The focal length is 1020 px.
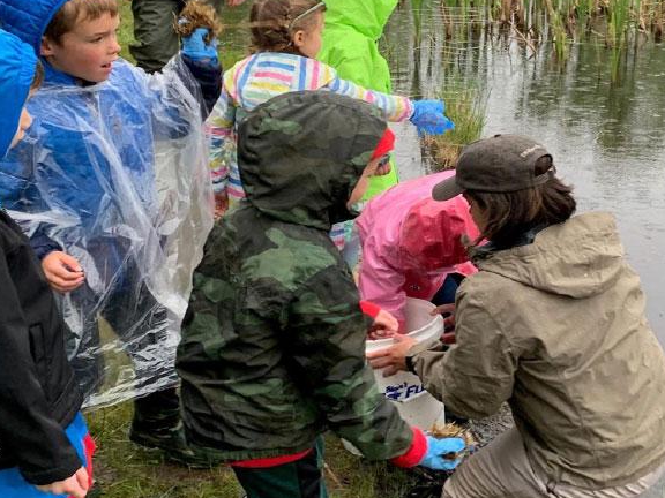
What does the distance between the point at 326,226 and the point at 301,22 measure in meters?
1.29

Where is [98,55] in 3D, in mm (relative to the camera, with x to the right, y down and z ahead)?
(-590, -488, 2567)

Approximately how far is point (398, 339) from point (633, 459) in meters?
0.67

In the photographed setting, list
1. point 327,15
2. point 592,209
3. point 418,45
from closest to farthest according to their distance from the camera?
point 327,15, point 592,209, point 418,45

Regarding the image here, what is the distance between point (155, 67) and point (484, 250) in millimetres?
3183

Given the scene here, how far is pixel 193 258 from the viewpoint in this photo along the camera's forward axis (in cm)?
298

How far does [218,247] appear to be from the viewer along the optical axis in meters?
2.11

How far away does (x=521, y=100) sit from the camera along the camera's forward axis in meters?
6.51

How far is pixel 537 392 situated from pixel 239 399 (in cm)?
84

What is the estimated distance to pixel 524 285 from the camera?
244 centimetres

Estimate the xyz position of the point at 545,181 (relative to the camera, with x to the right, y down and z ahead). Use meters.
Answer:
(0.52, -0.16, 2.48)

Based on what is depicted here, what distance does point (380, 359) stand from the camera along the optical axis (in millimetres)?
2762

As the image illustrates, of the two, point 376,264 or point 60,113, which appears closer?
point 60,113

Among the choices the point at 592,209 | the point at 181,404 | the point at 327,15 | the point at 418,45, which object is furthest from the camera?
the point at 418,45

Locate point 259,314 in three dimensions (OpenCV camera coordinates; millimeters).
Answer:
(-145, 129, 2014)

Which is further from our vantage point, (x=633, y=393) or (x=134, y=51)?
(x=134, y=51)

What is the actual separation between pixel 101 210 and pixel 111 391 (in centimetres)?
50

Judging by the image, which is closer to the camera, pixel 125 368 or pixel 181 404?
pixel 181 404

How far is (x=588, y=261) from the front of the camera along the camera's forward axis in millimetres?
2465

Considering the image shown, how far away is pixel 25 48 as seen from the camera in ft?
6.19

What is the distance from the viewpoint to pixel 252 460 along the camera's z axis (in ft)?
6.95

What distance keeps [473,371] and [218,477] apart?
875mm

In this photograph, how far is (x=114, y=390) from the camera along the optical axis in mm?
2702
